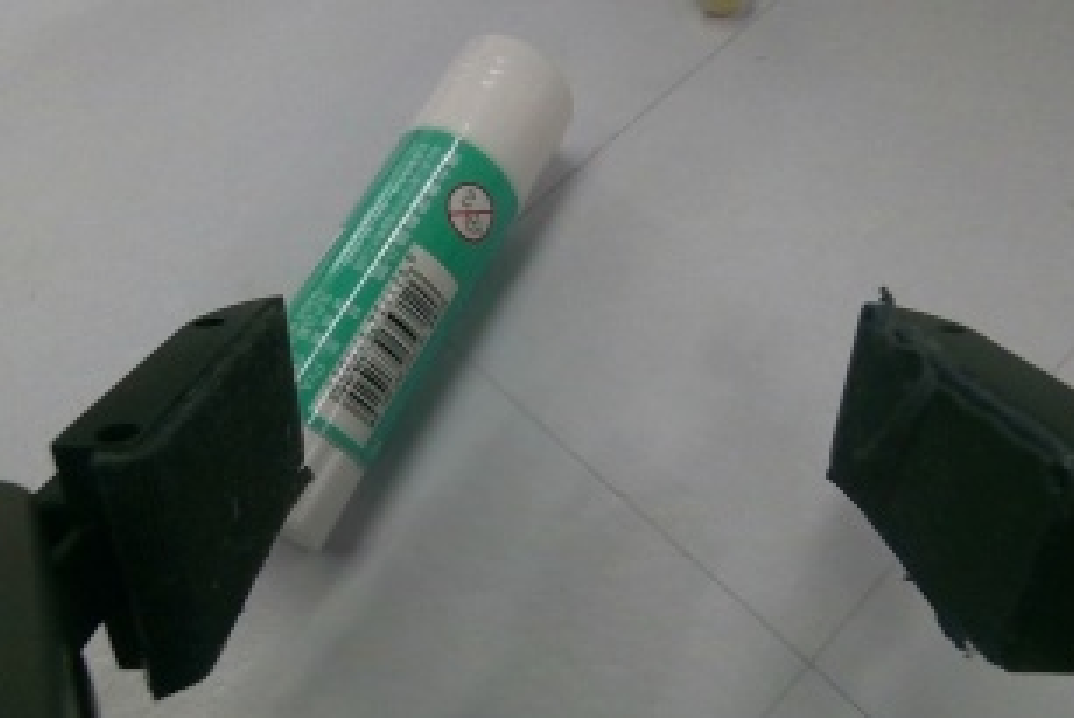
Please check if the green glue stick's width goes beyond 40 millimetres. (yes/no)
no
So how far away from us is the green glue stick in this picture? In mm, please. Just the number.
123
